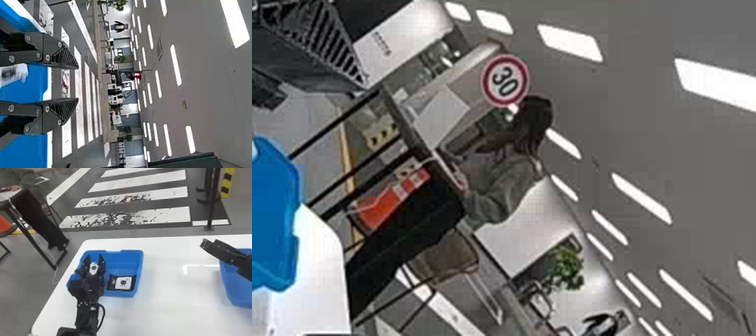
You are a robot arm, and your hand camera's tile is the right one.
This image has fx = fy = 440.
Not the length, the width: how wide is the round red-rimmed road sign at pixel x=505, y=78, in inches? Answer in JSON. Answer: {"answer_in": 17}
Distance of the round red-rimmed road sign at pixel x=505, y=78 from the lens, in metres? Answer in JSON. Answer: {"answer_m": 3.85}
